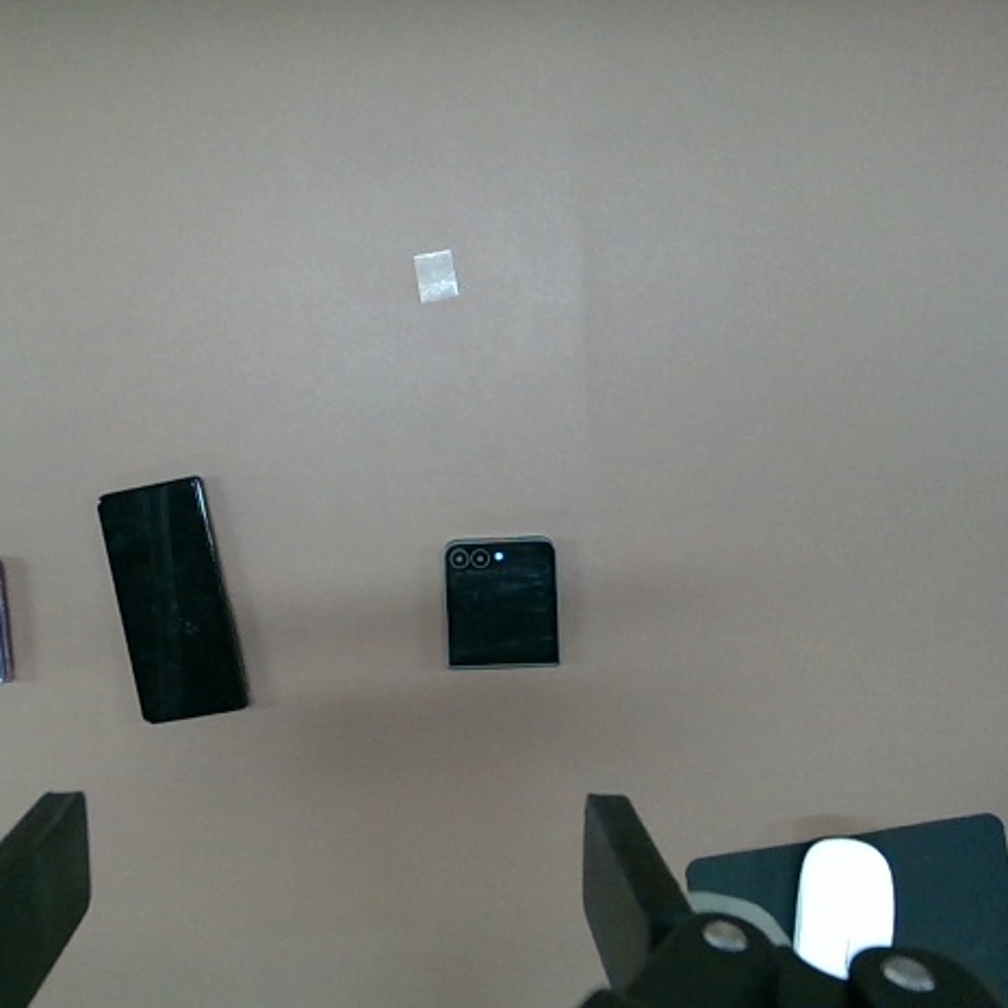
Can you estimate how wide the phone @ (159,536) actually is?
roughly 7.3 centimeters
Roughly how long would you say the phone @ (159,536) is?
roughly 15.7 centimeters
